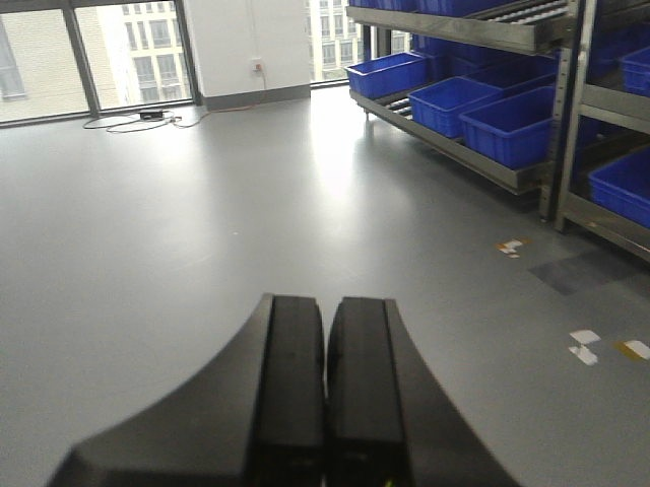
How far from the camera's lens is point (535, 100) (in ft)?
7.218

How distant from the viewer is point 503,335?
144.4 cm

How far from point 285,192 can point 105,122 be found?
208.8 cm

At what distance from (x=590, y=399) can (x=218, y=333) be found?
101.1cm

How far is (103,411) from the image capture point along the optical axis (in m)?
1.305

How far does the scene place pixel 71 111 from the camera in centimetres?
378.7

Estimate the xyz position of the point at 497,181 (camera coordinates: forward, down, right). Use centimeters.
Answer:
(207.6, -16.6, 76.2)

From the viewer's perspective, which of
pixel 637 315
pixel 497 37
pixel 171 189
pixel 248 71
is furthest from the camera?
pixel 248 71

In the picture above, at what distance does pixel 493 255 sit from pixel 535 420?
72.7 cm

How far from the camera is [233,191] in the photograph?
2.511 meters

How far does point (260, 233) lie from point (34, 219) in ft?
3.653

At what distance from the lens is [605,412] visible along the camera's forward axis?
1.185m

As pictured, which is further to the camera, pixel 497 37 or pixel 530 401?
pixel 497 37

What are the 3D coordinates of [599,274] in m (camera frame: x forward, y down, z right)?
(1.662, 0.174, 0.943)

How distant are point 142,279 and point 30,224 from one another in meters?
0.841

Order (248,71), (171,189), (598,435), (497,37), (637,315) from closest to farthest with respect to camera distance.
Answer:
(598,435) < (637,315) < (497,37) < (171,189) < (248,71)

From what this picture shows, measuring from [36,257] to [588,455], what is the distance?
78.30 inches

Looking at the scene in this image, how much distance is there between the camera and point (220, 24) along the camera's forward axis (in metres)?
3.637

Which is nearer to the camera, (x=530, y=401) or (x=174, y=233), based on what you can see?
(x=530, y=401)

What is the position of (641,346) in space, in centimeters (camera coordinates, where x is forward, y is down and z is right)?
(136.1, 33.6, 88.5)

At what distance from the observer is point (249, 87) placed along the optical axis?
12.622 feet

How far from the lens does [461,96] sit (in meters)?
2.598

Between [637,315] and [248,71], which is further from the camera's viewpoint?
[248,71]
